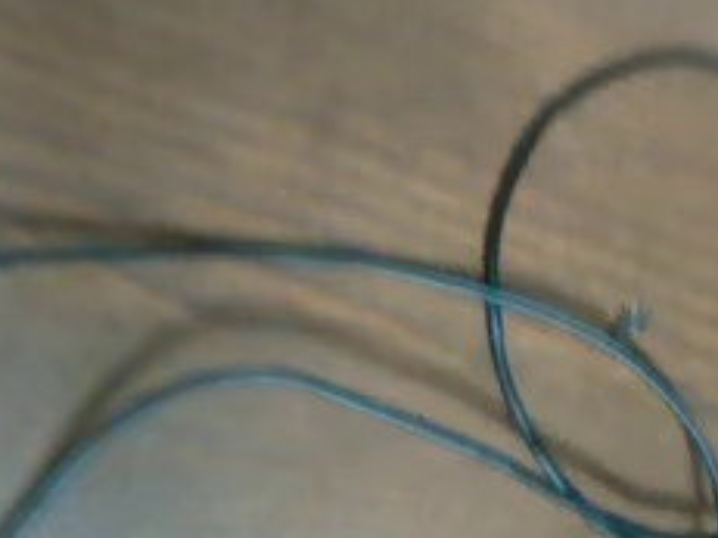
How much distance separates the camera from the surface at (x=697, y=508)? ~36.9cm
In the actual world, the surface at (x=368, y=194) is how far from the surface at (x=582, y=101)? ~9.2cm
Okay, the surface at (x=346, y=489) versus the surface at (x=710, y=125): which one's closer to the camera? The surface at (x=346, y=489)
